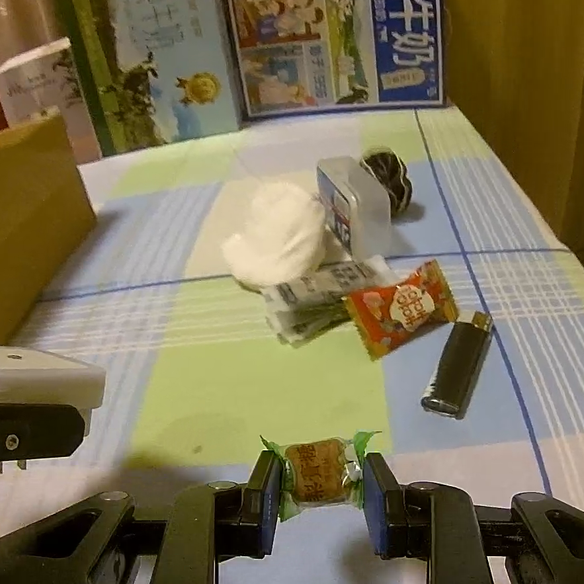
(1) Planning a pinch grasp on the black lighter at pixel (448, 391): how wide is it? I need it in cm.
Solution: 2.4 centimeters
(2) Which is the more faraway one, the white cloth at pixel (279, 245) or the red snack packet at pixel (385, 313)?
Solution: The white cloth
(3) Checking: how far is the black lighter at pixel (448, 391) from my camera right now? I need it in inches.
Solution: 10.2 inches
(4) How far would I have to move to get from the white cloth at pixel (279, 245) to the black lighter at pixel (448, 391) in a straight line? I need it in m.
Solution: 0.164 meters
